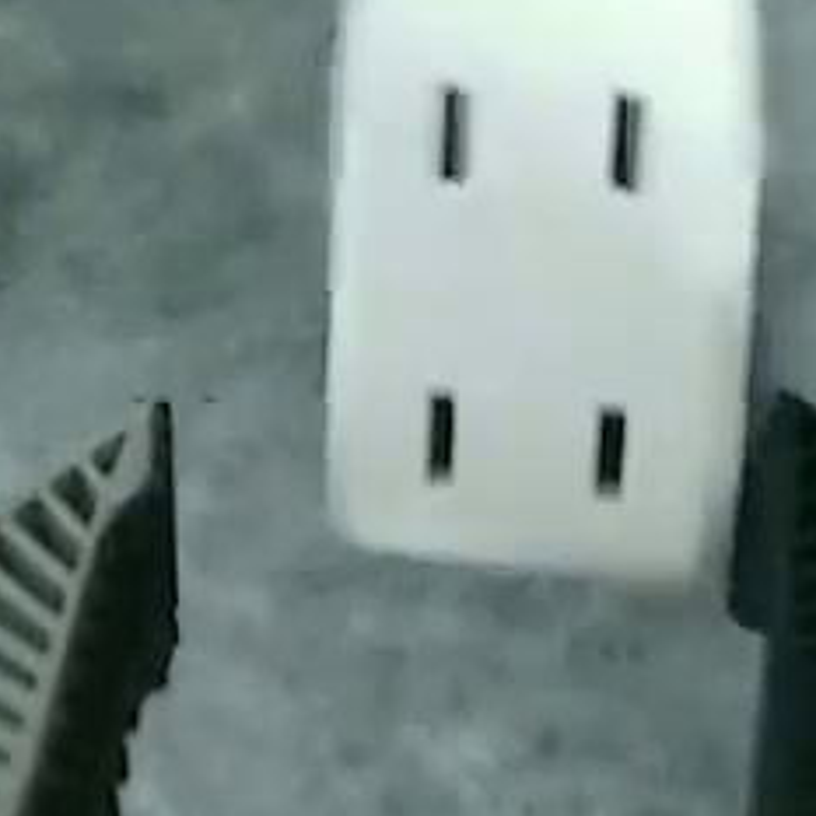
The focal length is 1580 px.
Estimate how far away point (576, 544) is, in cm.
12.6
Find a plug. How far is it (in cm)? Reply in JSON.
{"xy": [544, 71], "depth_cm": 12.2}
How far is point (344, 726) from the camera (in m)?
0.14
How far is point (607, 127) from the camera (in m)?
0.12
